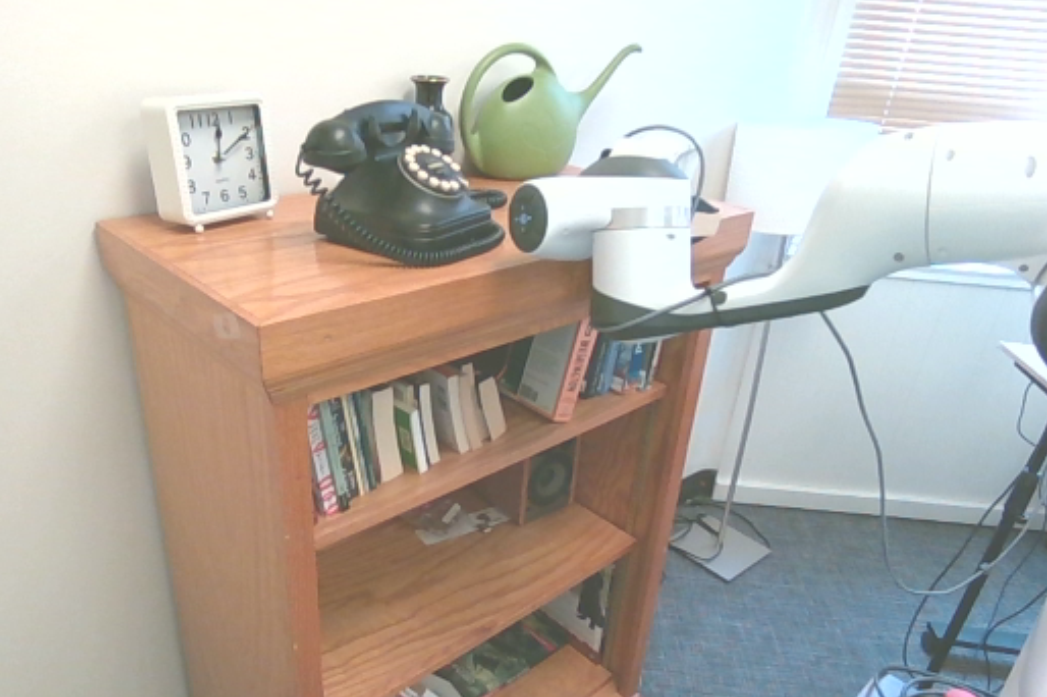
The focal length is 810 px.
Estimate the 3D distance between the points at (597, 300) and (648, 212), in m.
0.098
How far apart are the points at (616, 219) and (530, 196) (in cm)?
9.1
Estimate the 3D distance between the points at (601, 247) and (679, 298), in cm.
9.1
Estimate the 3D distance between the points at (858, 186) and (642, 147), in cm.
28.7
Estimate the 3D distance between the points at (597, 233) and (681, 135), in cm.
20.8
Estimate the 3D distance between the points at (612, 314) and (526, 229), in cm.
12.5
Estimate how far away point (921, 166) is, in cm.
62.6
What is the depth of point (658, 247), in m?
0.782
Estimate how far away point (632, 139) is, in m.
0.903
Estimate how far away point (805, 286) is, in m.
0.708
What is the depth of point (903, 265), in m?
0.675
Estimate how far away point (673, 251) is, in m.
0.787
